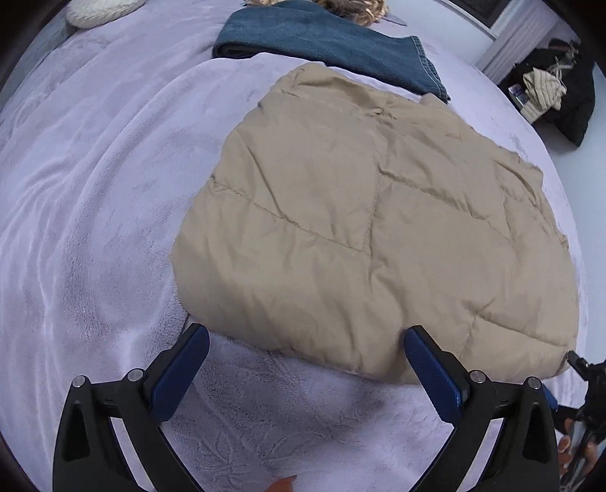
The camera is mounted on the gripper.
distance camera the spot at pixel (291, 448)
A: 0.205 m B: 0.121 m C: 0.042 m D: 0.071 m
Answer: B
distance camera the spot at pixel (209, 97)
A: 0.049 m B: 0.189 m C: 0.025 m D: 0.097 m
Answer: B
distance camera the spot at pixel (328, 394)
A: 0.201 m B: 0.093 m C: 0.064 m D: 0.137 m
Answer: D
